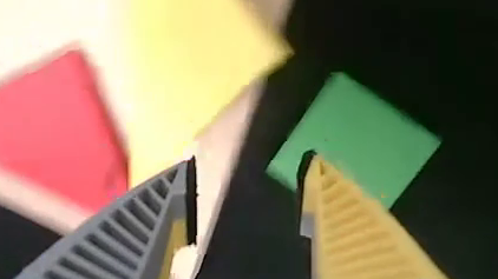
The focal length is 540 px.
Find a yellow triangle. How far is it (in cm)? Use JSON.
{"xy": [200, 44], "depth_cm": 16.6}
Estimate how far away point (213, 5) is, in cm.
16.3
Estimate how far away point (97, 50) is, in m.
0.185
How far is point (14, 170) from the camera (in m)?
0.192
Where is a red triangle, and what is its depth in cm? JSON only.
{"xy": [43, 126], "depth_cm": 18.7}
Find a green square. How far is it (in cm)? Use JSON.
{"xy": [360, 133], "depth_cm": 15.8}
